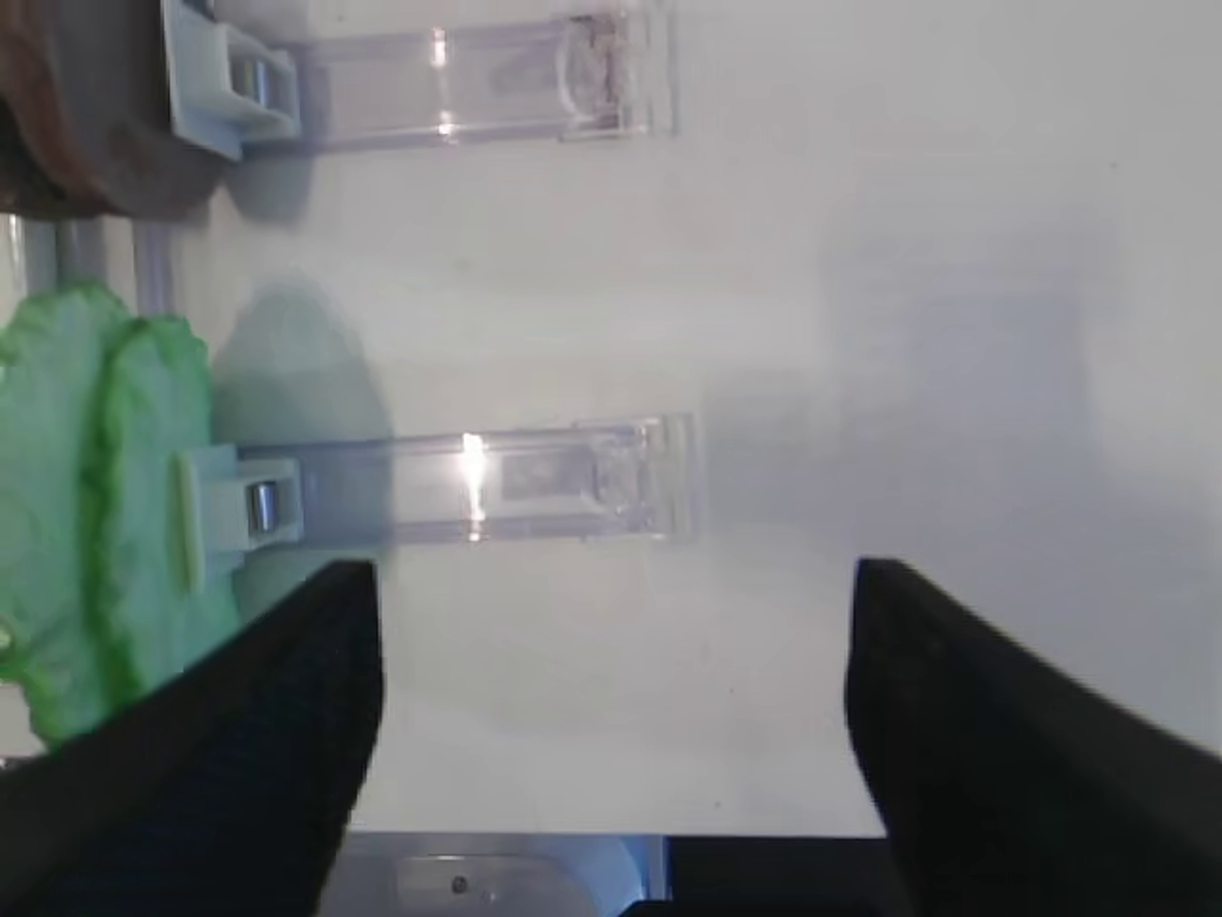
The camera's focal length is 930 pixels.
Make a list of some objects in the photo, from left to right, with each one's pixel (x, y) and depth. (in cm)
1. green lettuce leaf: [54, 350]; 20.8 cm
2. green lettuce leaf: [157, 390]; 24.2 cm

